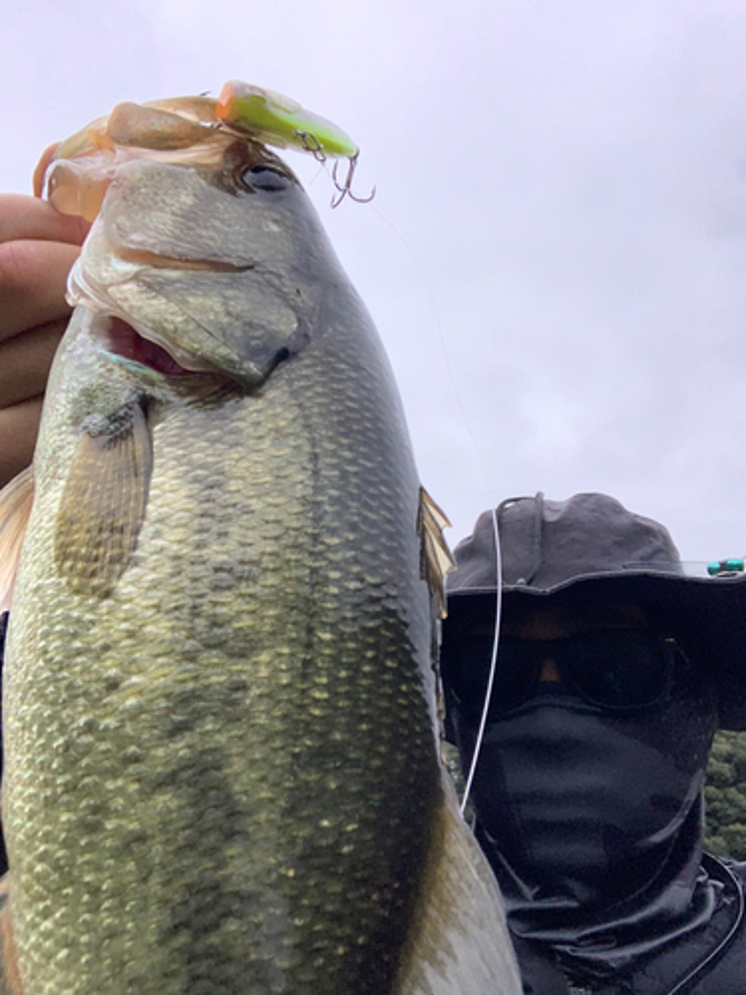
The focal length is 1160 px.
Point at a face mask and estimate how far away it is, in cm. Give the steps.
Position in the image: (589, 793)
Edge pixels: (492, 852), (715, 717)
Apparent size = sqrt((715 - 492)^2 + (852 - 717)^2) = 261 px
True size: about 19.0 cm
Depth = focal length * true size / apparent size = 1160 * 19.0 / 261 = 84.4 cm
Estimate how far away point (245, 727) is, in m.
0.49
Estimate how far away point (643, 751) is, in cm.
85.4
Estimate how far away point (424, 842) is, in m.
0.50
